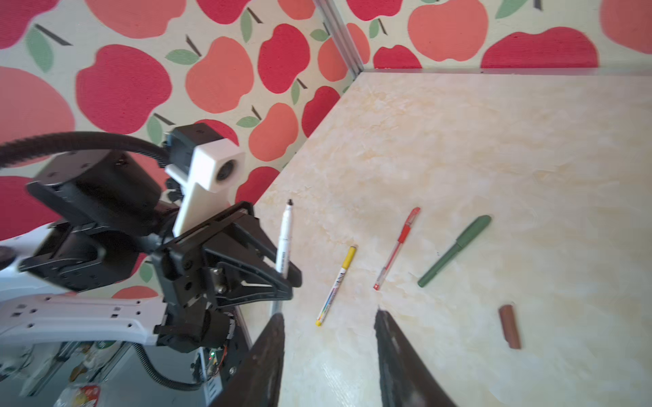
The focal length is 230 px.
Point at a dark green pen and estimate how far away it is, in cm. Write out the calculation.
Pixel: (472, 231)
Endpoints: (417, 283), (489, 215)
Size in pixels = √((489 - 417)² + (283 - 215)²) = 99 px
True size ≈ 13.9 cm
Distance = focal length · true size / size in pixels = 230 · 13.9 / 99 = 32.3 cm
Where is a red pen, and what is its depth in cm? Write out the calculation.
Pixel: (415, 211)
Endpoints: (376, 289), (417, 207)
Size in pixels = √((417 - 376)² + (289 - 207)²) = 92 px
True size ≈ 15.0 cm
Distance = focal length · true size / size in pixels = 230 · 15.0 / 92 = 37.5 cm
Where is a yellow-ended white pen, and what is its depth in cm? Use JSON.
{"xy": [351, 249], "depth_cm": 42.8}
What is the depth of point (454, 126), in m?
0.455
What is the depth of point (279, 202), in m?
0.642
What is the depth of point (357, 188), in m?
0.512
